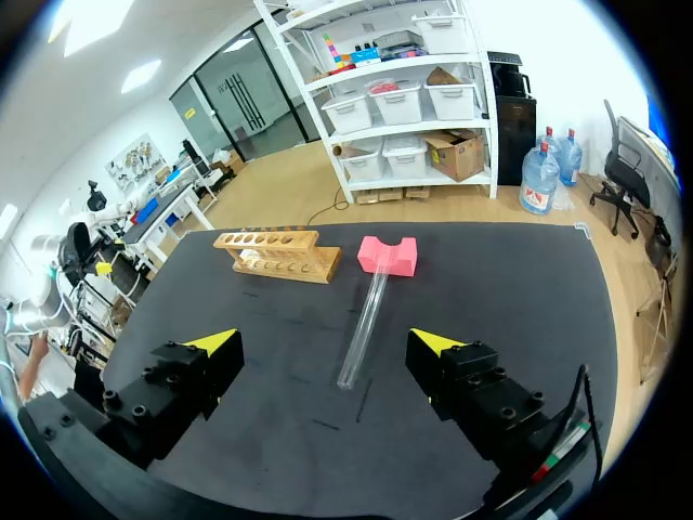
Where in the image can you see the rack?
(276,255)

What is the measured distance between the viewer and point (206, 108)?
10.889ft

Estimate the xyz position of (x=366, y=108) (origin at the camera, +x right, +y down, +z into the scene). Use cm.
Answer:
(21.7, -88.9, 121.0)

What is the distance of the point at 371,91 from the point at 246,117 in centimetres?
319.9

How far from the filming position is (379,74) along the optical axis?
4.307 feet

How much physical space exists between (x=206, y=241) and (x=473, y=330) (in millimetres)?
715

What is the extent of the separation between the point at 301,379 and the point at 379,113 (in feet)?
5.305

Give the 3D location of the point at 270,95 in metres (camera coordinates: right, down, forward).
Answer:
(-0.980, -2.502, 2.952)

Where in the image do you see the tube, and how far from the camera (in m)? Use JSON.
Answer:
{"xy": [365, 330], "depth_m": 0.278}

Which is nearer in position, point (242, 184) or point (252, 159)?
point (242, 184)

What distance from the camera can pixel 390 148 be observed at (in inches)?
56.14

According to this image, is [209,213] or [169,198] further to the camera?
[209,213]

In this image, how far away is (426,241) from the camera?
0.351 m

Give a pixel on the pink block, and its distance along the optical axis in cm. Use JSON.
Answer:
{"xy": [389, 255], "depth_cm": 33.3}

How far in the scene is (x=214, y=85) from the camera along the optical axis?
288.8 centimetres

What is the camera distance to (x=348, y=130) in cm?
136.5

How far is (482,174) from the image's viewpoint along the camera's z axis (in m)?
1.273

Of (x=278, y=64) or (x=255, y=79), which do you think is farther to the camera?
(x=255, y=79)

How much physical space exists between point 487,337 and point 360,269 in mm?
220

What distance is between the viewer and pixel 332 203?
196.1 cm
